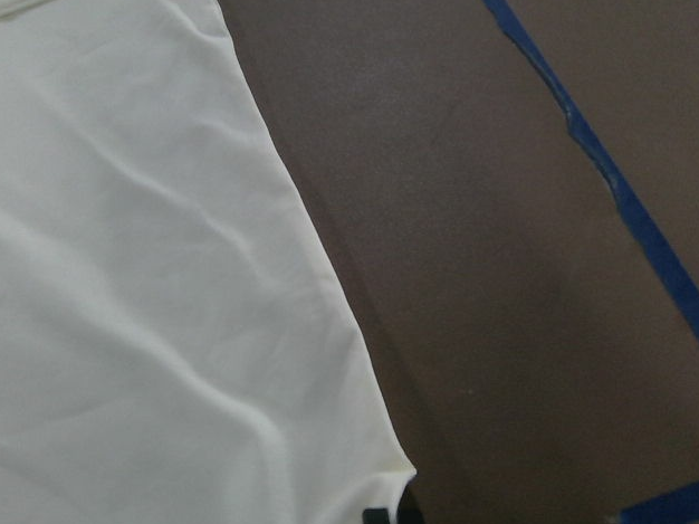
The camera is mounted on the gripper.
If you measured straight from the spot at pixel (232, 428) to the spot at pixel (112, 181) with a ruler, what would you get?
13.2 cm
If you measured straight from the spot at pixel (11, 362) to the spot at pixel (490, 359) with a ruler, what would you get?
19.3 cm
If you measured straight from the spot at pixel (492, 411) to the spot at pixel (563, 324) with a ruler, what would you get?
4.2 cm
